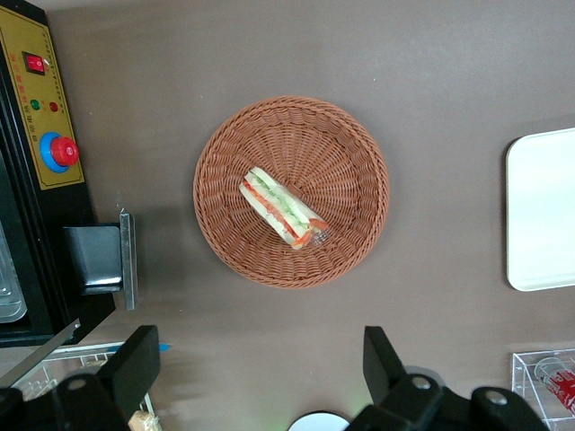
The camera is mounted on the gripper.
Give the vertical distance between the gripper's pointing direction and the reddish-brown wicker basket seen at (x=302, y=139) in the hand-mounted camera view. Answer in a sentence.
It's 11.2 cm up.
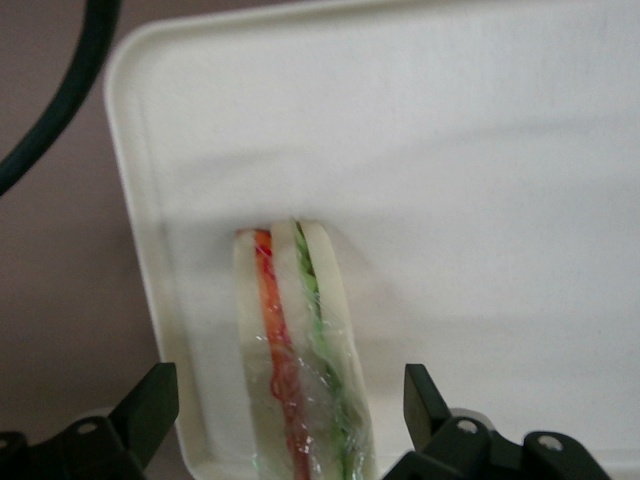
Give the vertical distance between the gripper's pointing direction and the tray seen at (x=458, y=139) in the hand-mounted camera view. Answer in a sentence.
It's 9.8 cm up.
